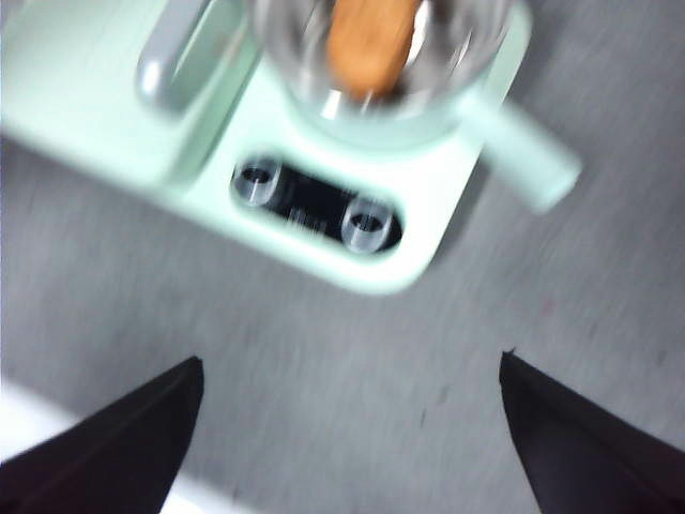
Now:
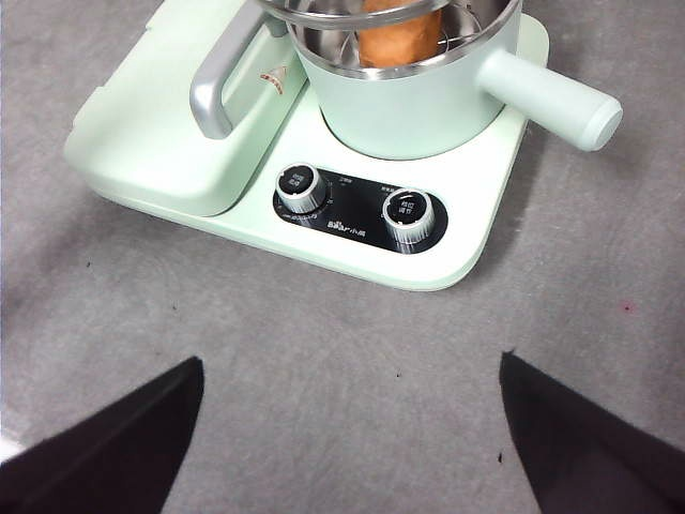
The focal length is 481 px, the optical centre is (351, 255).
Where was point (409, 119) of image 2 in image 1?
[377, 134]
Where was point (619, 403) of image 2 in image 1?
hidden
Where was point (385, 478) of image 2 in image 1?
[328, 437]
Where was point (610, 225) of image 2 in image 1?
[548, 229]
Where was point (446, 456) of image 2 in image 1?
[380, 423]
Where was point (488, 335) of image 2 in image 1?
[426, 324]
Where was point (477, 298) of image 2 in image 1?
[421, 288]
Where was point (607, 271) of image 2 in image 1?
[536, 274]
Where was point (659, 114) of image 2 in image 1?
[619, 114]
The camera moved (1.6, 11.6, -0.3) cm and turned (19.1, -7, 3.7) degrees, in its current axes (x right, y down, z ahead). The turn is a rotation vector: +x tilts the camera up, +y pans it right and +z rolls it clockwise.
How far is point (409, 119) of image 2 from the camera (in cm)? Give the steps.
In image 1: (377, 134)
Lens distortion: small
Corrected for the turn = (377, 134) rotated by (-19.1, 7, -3.7) degrees = (433, 293)
Shift in y = 293 - 119 = 174 px
Pixels from centre = 293 - 255 = 38 px
Depth = (focal length * move down - pixels from centre * move ahead) / shift = (481 * 11.6 - 38 * (-0.3)) / 174 = (5579.6 - (-11.4)) / 174 = 5591 / 174 = 32.1 cm
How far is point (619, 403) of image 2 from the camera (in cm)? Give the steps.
In image 1: hidden, so can't triangulate
Estimated depth ≈ 30.6 cm
